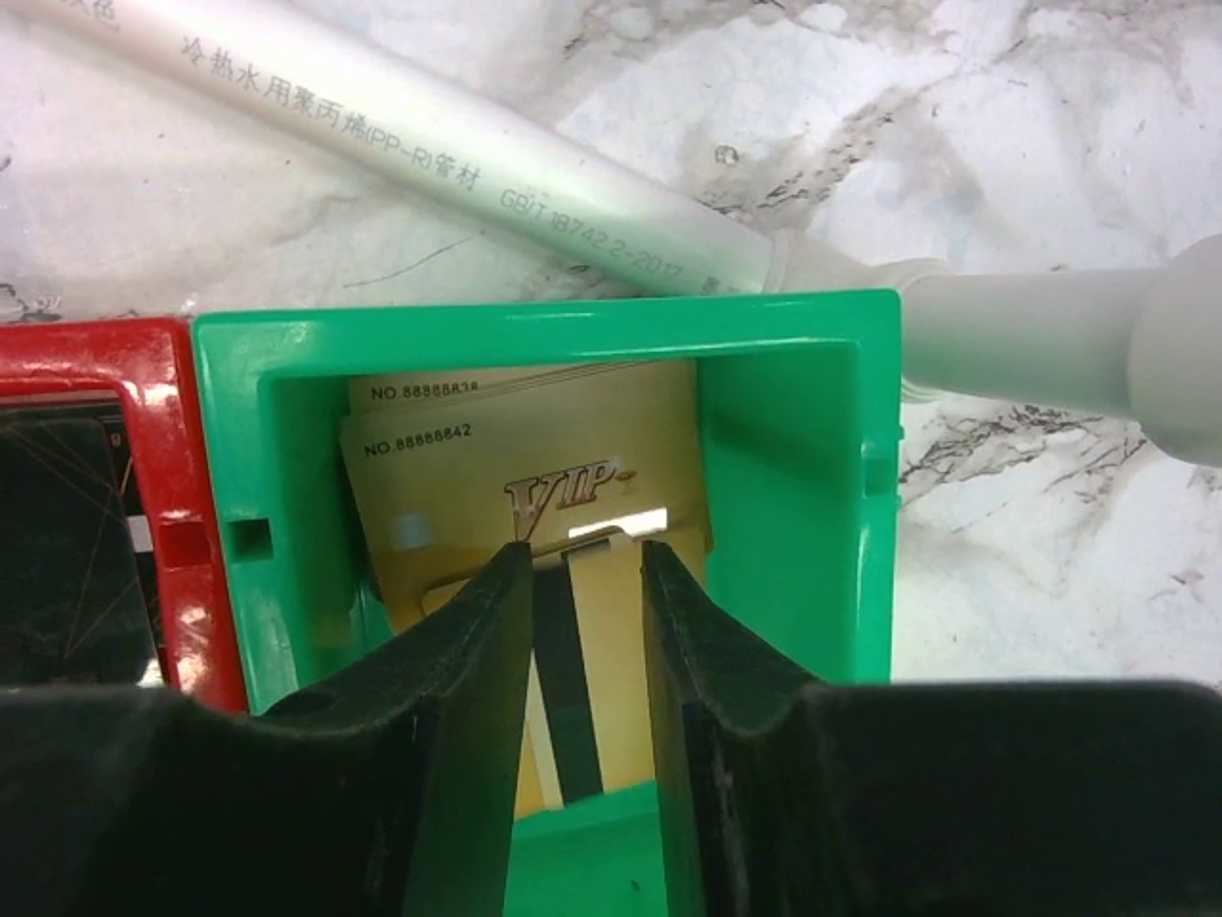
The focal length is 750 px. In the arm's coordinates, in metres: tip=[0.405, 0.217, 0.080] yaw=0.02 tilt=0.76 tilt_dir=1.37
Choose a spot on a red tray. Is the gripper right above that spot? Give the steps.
Red tray: pixel (128, 358)
Going straight down, the gripper lands at: (557, 519)
Offset right in the picture ≈ -0.072 m
Offset up in the picture ≈ 0.040 m
Picture right, in the arm's axes = (cos(yaw), sin(yaw)) = (cos(0.02), sin(0.02)) = (1.000, 0.020)
Picture up, in the arm's axes = (-sin(yaw), cos(yaw)) = (-0.020, 1.000)
Move = offset right * picture right + offset up * picture up = -0.072 * (1.000, 0.020) + 0.040 * (-0.020, 1.000) = (-0.073, 0.039) m
New position = tip + move = (0.405, 0.217) + (-0.073, 0.039) = (0.332, 0.256) m
Length of the move = sqrt((-0.073)^2 + 0.039^2) = 0.083 m
Lined up (within 0.02 m)? 0.083 >= 0.02, so no
